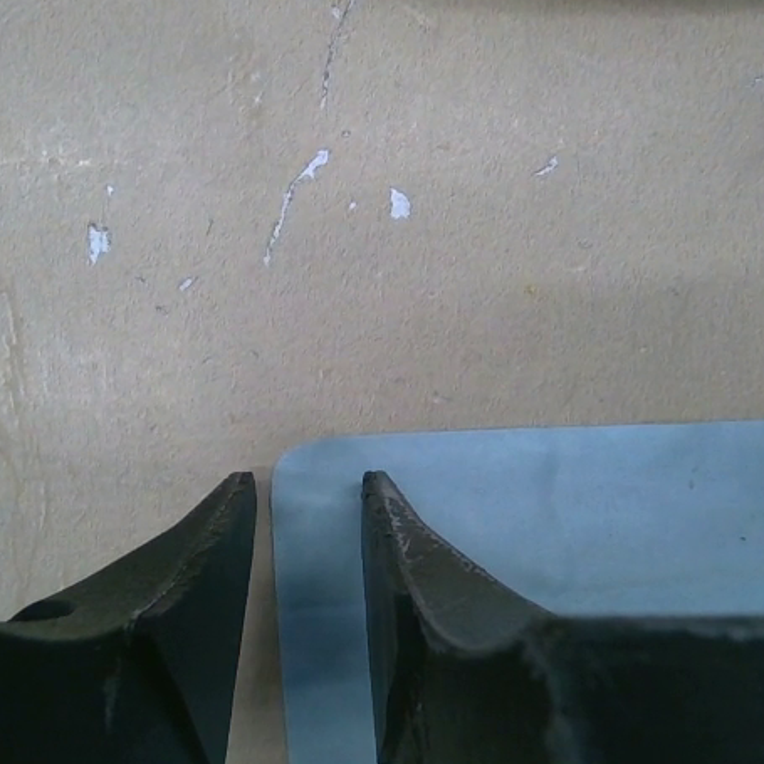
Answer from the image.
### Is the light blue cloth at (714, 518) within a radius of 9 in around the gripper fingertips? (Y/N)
Y

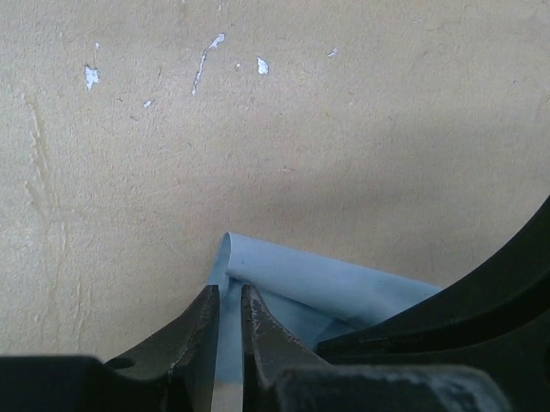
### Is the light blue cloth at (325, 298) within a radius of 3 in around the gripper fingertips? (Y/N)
Y

